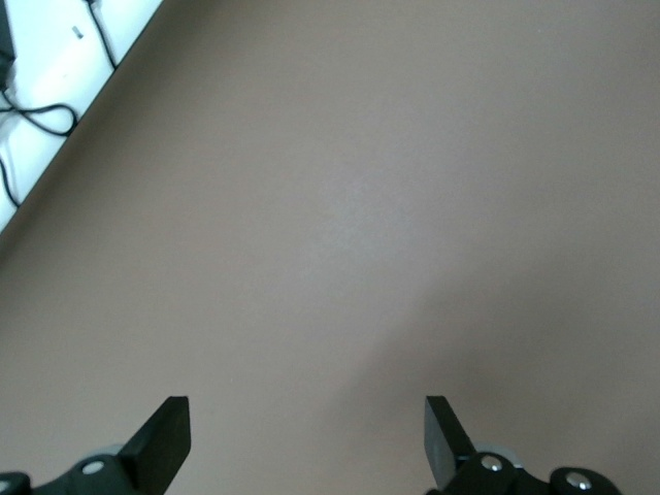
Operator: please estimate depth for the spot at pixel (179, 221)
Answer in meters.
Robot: The camera is 0.452 m from the spot at pixel (179, 221).
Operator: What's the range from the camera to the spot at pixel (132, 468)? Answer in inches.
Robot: It's roughly 4.4 in from the lens.
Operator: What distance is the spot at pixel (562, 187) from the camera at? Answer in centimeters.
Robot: Around 37.2 cm.
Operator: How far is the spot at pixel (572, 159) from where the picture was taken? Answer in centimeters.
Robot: 37.0 cm.
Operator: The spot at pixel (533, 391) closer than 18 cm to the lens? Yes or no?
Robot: No
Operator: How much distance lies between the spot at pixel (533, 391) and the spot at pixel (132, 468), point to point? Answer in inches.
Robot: I'd say 14.6 in.
